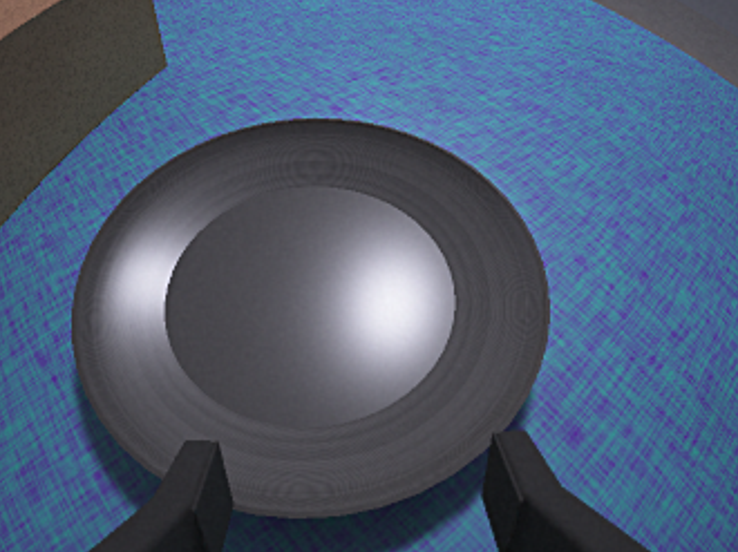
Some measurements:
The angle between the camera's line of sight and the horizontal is 52 degrees.
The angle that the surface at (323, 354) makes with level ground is 0 degrees.
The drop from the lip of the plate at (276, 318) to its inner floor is 1.7 cm.
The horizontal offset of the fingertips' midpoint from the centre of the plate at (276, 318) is 8.1 cm.
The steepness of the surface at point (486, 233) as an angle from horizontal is 27 degrees.
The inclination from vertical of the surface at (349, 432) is 70 degrees.
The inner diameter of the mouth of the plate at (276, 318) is 17.4 cm.
